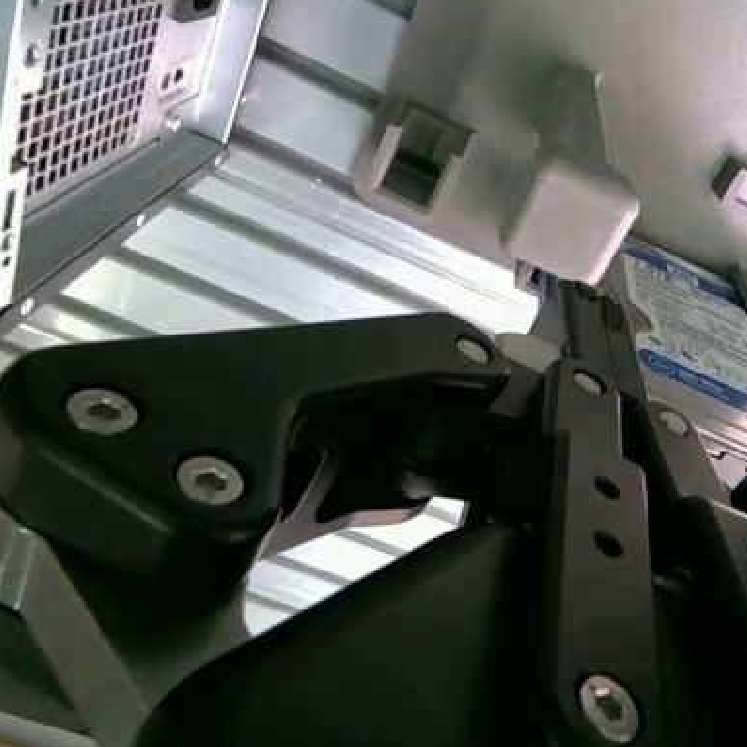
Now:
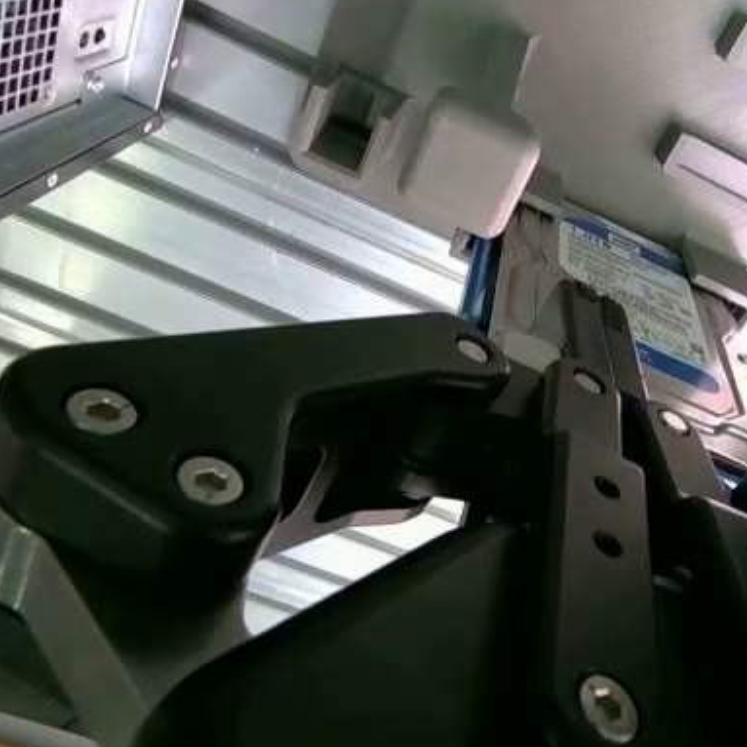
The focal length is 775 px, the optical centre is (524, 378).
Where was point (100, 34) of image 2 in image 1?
[179, 74]
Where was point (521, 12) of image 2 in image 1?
[586, 50]
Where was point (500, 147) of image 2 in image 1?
[603, 203]
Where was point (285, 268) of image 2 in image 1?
[343, 294]
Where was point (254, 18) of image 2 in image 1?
[323, 55]
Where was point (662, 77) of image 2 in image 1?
[721, 113]
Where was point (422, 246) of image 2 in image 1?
[478, 274]
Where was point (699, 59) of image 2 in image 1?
out of view
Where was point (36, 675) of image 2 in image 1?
on the gripper
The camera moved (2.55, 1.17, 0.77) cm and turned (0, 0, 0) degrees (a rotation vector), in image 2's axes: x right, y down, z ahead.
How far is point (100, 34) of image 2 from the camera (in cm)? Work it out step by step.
Match in image 1: (179, 74)
Lens distortion: small
With the camera's turn undone = (179, 74) rotated by (0, 0, 0) degrees = (179, 74)
Shift in x = 179 - 100 = 79 px
Pixels from centre = 179 - 524 = -345 px
Depth = (focal length × move right - pixels from centre × move ahead) / shift = (775 × 2.55 - (-345) × 0.77) / 79 = (1976.25 - (-265.65)) / 79 = 2241.9 / 79 = 28.4 cm
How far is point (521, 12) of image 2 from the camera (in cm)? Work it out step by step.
Match in image 1: (586, 50)
Lens distortion: small
With the camera's turn undone = (586, 50) rotated by (0, 0, 0) degrees = (586, 50)
Shift in x = 586 - 521 = 65 px
Pixels from centre = 586 - 524 = 62 px
Depth = (focal length × move right - pixels from centre × move ahead) / shift = (775 × 2.55 - 62 × 0.77) / 65 = (1976.25 - 47.74) / 65 = 1928.51 / 65 = 29.7 cm
